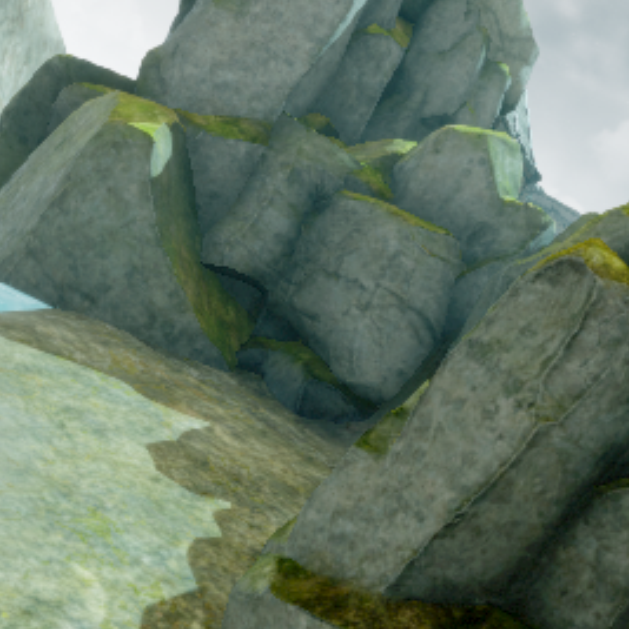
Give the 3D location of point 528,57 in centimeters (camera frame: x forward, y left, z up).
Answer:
(2943, -740, 880)

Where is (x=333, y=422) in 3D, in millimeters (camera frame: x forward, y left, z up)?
(20306, -459, -2999)

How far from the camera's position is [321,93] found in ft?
83.2

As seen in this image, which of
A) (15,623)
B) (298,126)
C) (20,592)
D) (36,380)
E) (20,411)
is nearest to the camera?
(15,623)

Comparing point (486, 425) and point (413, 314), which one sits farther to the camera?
point (413, 314)

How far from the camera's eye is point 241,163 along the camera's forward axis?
22.4m

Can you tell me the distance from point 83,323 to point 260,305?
6604mm

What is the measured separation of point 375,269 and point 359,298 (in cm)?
84

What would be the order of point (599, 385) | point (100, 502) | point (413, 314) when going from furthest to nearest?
point (413, 314) → point (100, 502) → point (599, 385)

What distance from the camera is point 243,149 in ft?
73.2

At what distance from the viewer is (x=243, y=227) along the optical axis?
70.5 ft

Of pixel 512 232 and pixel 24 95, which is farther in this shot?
pixel 24 95

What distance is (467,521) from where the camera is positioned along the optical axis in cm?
554

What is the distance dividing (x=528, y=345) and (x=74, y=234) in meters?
16.0

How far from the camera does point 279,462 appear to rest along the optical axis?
15143 mm

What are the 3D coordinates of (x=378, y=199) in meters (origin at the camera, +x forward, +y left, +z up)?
(22.05, -1.66, 3.05)

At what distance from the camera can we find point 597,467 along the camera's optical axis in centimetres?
564

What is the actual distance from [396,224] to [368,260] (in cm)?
112

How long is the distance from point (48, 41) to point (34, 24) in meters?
1.44

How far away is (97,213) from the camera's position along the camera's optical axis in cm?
1953

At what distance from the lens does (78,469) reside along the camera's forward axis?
10.0 metres

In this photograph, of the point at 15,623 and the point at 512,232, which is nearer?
the point at 15,623

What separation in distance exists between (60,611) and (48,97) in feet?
74.7
